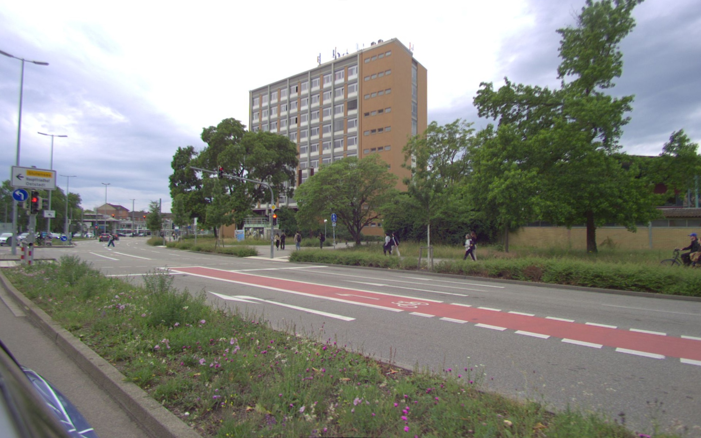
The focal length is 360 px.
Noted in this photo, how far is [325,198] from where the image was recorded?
94.4 feet

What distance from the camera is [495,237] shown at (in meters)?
33.1

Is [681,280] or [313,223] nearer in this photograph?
[681,280]

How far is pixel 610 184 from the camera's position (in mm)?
19466

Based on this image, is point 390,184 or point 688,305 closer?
point 688,305

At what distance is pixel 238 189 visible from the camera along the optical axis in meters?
56.1

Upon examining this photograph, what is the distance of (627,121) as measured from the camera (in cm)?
1899

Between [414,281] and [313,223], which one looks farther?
[313,223]

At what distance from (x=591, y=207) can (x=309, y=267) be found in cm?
1624

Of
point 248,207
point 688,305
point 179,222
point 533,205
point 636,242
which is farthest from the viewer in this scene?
point 248,207

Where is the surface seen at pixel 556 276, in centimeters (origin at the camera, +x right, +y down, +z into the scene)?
(763, 206, 1314)

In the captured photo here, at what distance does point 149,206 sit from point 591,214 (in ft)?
191

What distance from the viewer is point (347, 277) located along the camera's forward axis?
14372mm

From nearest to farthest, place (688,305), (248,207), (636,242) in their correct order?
(688,305), (636,242), (248,207)

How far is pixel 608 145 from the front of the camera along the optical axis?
2094 cm

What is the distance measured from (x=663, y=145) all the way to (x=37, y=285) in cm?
2641

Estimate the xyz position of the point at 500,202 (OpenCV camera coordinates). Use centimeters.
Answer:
(849, -82, 1998)

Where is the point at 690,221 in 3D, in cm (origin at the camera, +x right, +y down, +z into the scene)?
(2751, 28, 2902)

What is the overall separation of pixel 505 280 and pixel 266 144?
164 ft

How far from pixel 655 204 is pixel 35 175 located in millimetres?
32884

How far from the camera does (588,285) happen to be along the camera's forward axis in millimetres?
12513

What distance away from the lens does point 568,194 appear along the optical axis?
20653mm

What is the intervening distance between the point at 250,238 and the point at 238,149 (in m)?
14.2
